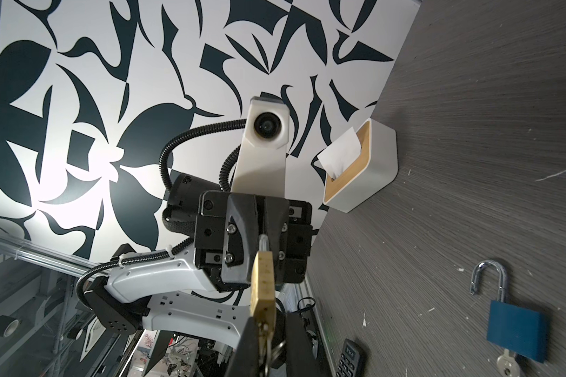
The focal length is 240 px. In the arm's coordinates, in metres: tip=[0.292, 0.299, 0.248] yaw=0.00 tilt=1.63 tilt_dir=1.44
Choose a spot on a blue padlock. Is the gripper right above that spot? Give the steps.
Blue padlock: at (518, 327)
Spot straight below the gripper: right of the image
Offset right in the image: about 0.009 m, after correcting for the viewing angle (in raw pixels, the point is left of the landing spot)
Offset up in the image: about 0.076 m
Image right, in the arm's axes = (cos(yaw), sin(yaw)) = (cos(0.00), sin(0.00)) = (1.000, 0.000)
Image up, in the arm's axes = (-sin(yaw), cos(yaw)) = (0.000, 1.000)
Move = offset right * image right + offset up * image up = 0.009 * (1.000, 0.000) + 0.076 * (0.000, 1.000) = (0.009, 0.076) m
Goal = tip + move = (0.292, 0.299) + (0.009, 0.076) = (0.301, 0.375) m
Length of the move = sqrt(0.009^2 + 0.076^2) = 0.077 m
Lined up (within 0.02 m)? 0.077 >= 0.02, so no
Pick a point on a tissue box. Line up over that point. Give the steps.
Tissue box: at (370, 172)
Spot straight below the gripper: right of the image
Offset right in the image: about 0.051 m, after correcting for the viewing angle (in raw pixels, the point is left of the landing spot)
Offset up in the image: about 0.343 m
Image right, in the arm's axes = (cos(yaw), sin(yaw)) = (cos(0.00), sin(0.00)) = (1.000, 0.000)
Image up, in the arm's axes = (-sin(yaw), cos(yaw)) = (0.000, 1.000)
Move = offset right * image right + offset up * image up = 0.051 * (1.000, 0.000) + 0.343 * (0.000, 1.000) = (0.051, 0.343) m
Goal = tip + move = (0.292, 0.299) + (0.051, 0.343) = (0.343, 0.642) m
Length of the move = sqrt(0.051^2 + 0.343^2) = 0.347 m
Lined up before the move (within 0.02 m)? 0.347 >= 0.02, so no
